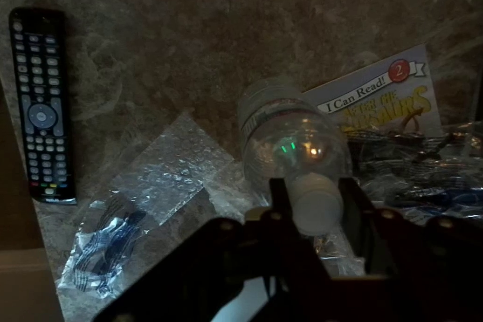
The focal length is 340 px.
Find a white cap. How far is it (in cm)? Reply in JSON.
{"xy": [318, 210], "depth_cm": 16.1}
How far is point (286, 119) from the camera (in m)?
0.209
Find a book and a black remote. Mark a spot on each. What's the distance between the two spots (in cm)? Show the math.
Book: pixel (362, 91), depth ≈ 39.7 cm
Black remote: pixel (43, 112), depth ≈ 36.0 cm
Difference across the image ≈ 34.9 cm
Depth difference = 39.7 − 36.0 = 3.7 cm
Straight-line distance = √(difference across the image² + depth difference²) = √(34.9² + 3.7²) = 35.1 cm
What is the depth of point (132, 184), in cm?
40.8
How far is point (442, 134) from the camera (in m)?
0.406
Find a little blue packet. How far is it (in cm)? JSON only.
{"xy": [110, 251], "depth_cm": 41.0}
